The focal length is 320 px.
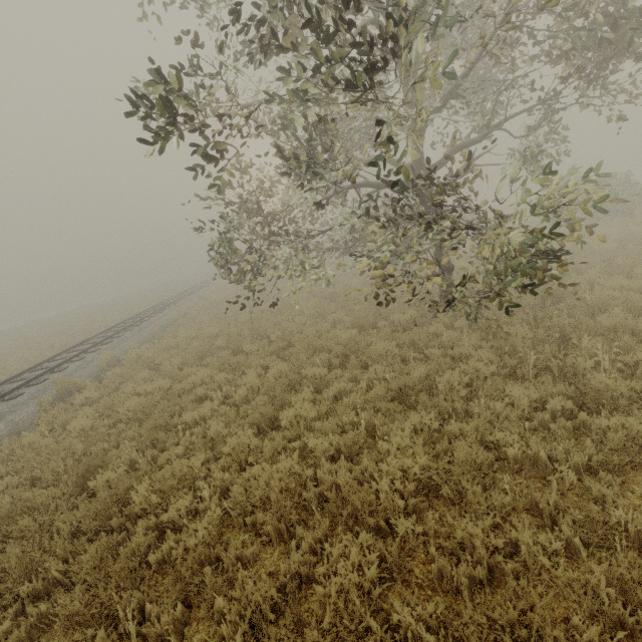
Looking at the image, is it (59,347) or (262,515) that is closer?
(262,515)

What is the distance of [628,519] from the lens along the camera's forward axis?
3221 mm

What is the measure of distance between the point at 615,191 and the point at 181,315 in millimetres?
27253

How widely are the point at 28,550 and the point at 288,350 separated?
22.5 ft

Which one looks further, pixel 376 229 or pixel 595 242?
pixel 595 242

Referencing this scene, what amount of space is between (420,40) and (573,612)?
5.48 meters

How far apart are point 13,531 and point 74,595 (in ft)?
5.05

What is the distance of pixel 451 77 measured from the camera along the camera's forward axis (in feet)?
9.86

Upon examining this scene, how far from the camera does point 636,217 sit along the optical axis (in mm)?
18547

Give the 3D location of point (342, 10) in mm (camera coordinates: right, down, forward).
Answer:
(226, -3259, 3369)

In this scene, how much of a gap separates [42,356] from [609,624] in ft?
74.2

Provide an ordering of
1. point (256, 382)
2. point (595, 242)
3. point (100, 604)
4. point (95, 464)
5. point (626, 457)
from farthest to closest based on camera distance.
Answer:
point (595, 242) > point (256, 382) > point (95, 464) > point (626, 457) > point (100, 604)

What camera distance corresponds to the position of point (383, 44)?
11.6 ft

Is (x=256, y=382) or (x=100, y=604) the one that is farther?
(x=256, y=382)

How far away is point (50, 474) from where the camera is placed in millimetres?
6090

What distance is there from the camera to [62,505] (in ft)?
17.4

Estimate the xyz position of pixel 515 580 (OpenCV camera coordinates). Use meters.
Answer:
(1.91, 2.56, 3.16)

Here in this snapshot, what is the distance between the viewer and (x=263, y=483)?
13.9 feet

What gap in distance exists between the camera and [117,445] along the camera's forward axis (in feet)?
23.0

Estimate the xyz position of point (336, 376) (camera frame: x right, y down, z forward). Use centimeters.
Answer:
(39, 139, 802)

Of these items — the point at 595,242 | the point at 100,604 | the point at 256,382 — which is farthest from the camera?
the point at 595,242
